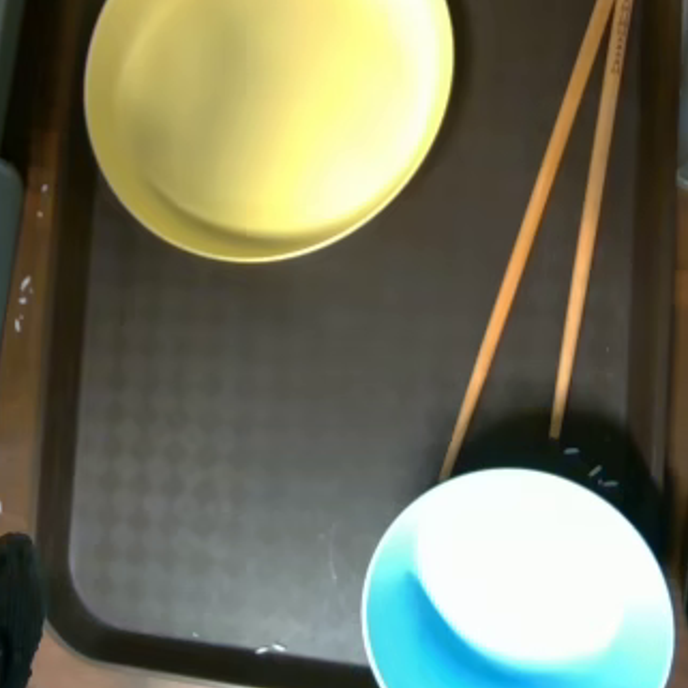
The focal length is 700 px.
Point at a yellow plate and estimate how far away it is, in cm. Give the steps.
Pixel: (266, 82)
Opposite edges: (86, 111), (442, 111)
Span in the image = 442 - 86 = 356 px
Actual span ≈ 17.9 cm
Distance = focal length * actual span / span in the image = 700 * 17.9 / 356 = 35.2 cm
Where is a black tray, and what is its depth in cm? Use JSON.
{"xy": [258, 386], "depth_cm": 34.4}
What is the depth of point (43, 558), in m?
0.357
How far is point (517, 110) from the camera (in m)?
0.327
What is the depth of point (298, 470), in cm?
33.8
